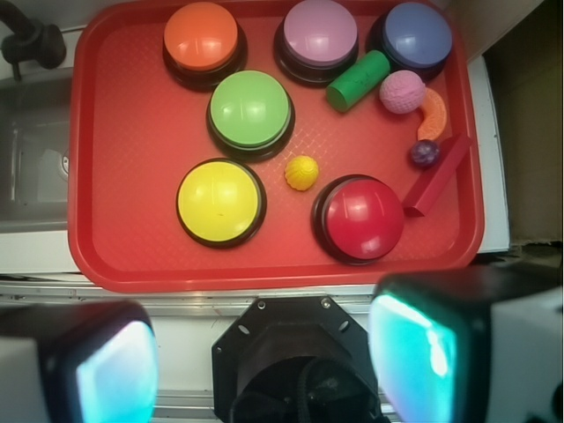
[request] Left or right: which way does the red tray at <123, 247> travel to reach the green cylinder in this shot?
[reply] Right
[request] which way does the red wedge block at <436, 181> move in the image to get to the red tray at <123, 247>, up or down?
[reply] Down
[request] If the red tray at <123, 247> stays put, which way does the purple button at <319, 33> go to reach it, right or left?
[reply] Left
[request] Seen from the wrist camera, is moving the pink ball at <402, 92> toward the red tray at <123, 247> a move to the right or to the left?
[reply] Left
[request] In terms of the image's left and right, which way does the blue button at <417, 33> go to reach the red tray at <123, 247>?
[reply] Left
